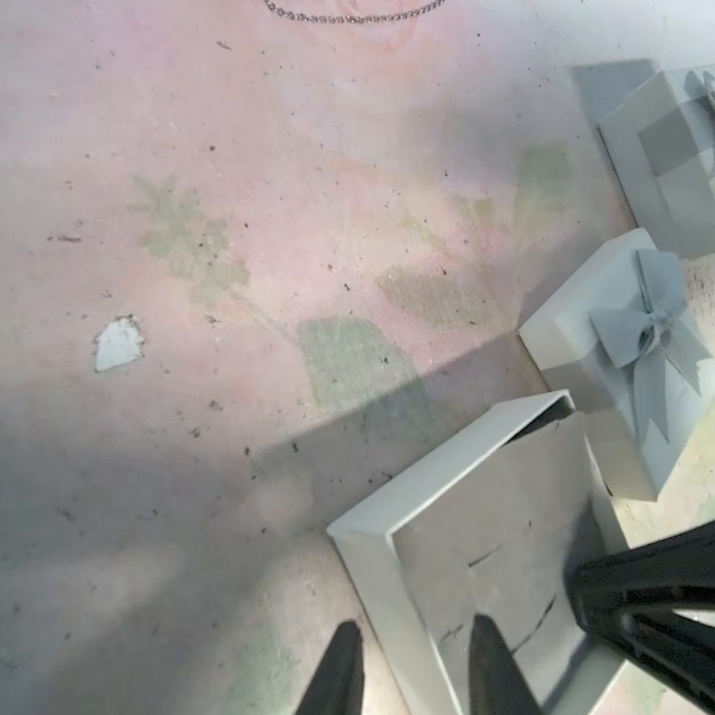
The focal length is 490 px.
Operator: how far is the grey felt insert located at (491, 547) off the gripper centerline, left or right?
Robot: right 1.9 cm
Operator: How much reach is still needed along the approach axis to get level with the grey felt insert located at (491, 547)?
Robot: ~2.5 cm
